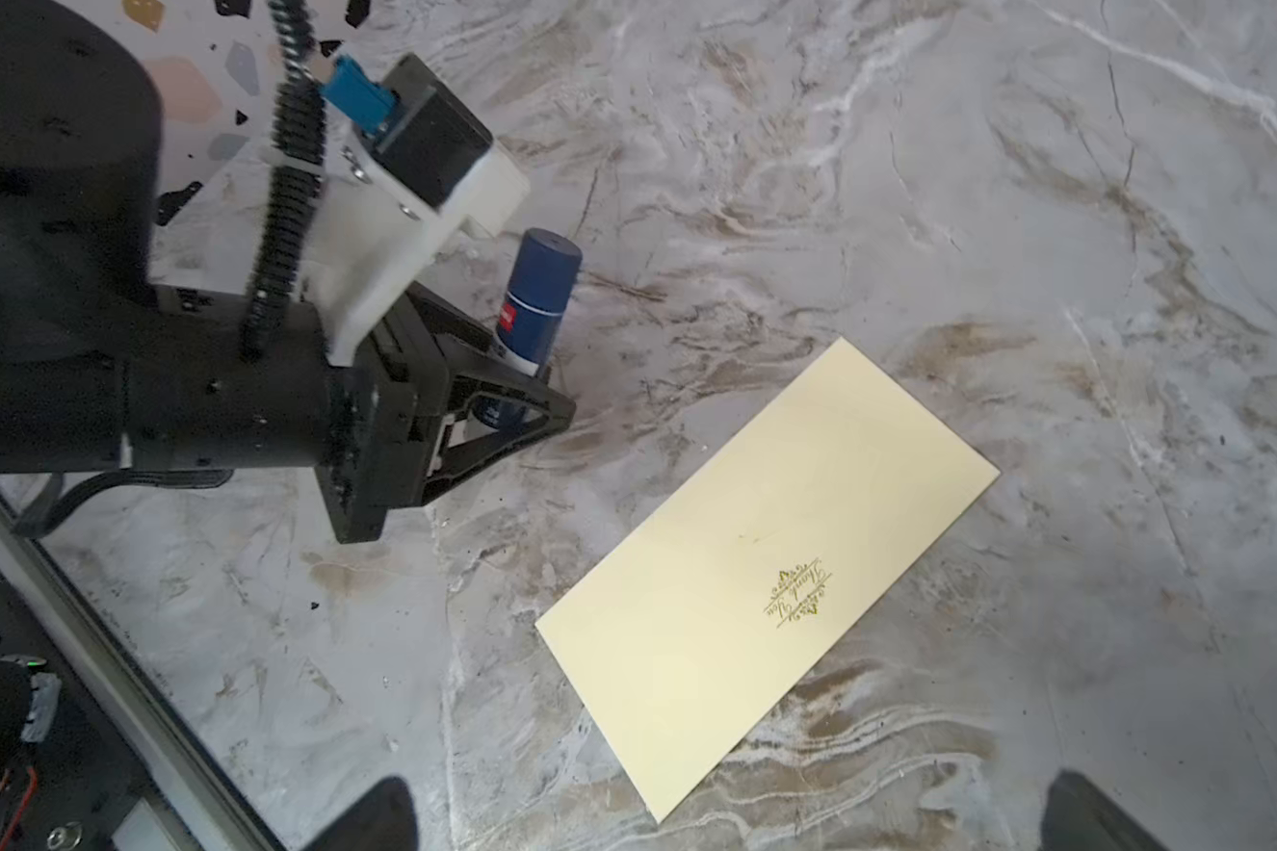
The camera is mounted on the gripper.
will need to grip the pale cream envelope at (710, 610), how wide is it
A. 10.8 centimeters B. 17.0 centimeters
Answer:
A
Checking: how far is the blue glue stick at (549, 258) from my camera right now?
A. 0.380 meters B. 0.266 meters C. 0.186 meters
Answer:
B
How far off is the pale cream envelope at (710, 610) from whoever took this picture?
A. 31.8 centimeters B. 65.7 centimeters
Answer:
A
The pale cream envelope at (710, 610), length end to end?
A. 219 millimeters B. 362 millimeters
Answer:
A
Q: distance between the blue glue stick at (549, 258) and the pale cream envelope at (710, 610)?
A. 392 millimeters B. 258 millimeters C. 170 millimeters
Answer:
C
